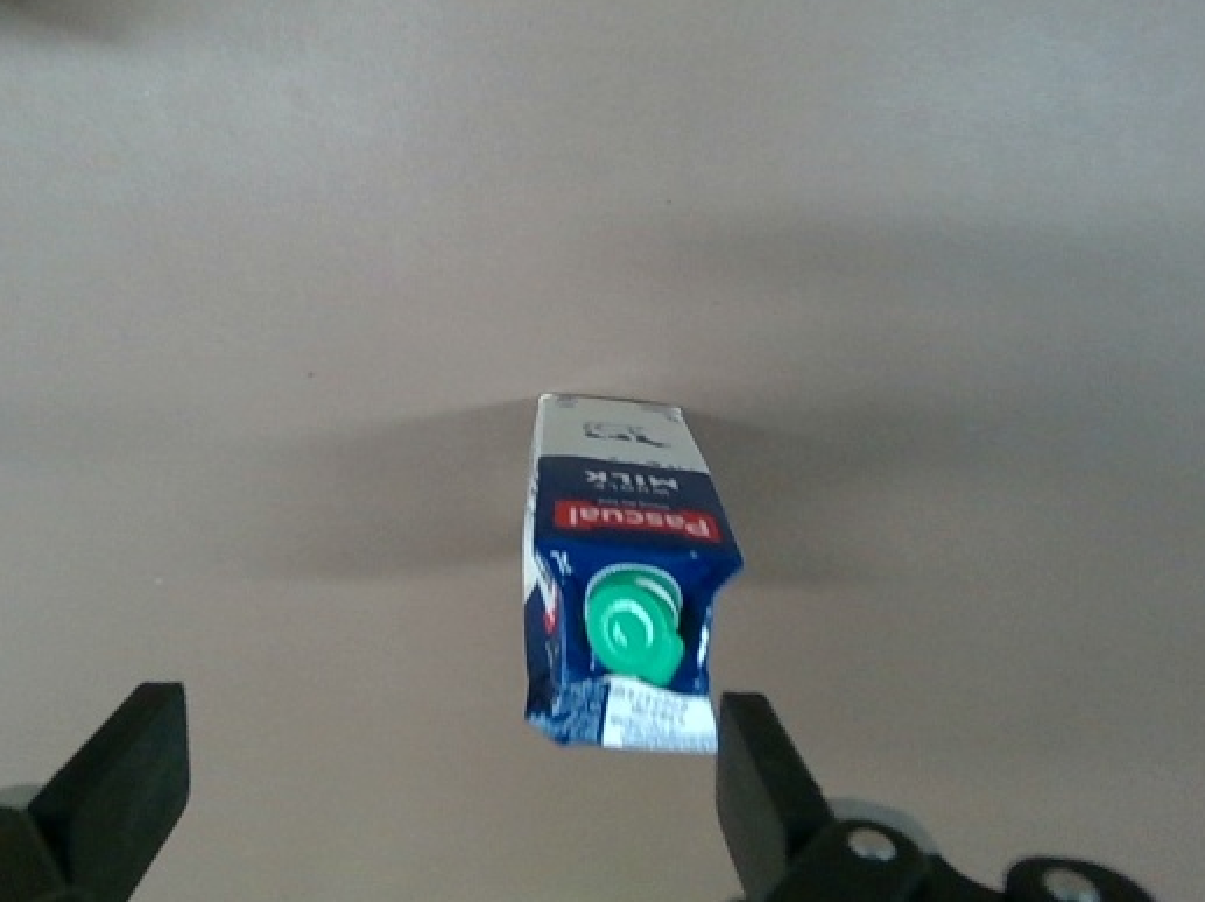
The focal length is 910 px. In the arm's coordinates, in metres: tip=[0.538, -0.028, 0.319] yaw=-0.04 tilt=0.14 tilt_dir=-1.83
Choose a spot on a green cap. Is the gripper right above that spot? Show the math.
Green cap: pixel (635, 600)
Spot straight below the gripper: (509, 377)
Error right in the image ≈ 0.046 m
Error up in the image ≈ -0.033 m
Image right, in the arm's axes = (cos(yaw), sin(yaw)) = (cos(-0.04), sin(-0.04)) = (0.999, -0.040)
Image up, in the arm's axes = (-sin(yaw), cos(yaw)) = (0.040, 0.999)
Move = error right × image right + error up × image up = 0.046 × (0.999, -0.040) + (-0.033) × (0.040, 0.999) = (0.045, -0.035) m
Target = tip + move = (0.538, -0.028) + (0.045, -0.035) = (0.583, -0.063) m
Distance to move = √(0.045² + (-0.035)²) = 0.057 m
Lined up (within 0.02 m)? 0.057 ≥ 0.02, so no
